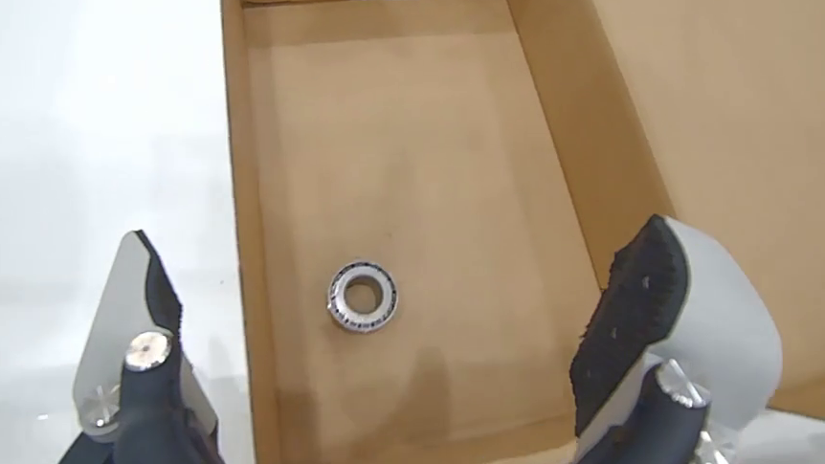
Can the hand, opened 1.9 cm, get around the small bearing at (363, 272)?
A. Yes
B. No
B
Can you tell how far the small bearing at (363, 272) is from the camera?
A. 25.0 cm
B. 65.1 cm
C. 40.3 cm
A
